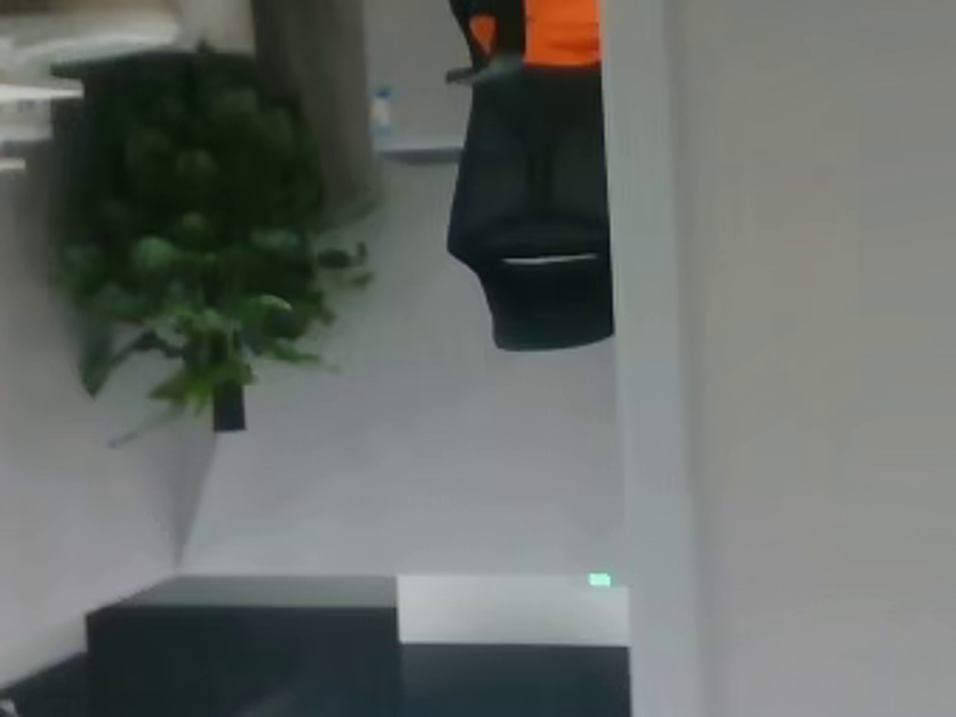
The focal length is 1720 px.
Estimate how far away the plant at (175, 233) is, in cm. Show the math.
True span ≈ 79.2 cm
Edge pixels: (53, 263), (323, 197)
Apparent span = sqrt((323 - 53)^2 + (263 - 197)^2) = 278 px
Distance = focal length * true span / apparent span = 1720 * 79.2 / 278 = 490.0 cm
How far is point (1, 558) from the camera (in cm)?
466.5
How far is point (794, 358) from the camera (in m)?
1.630
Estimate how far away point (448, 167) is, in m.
4.996
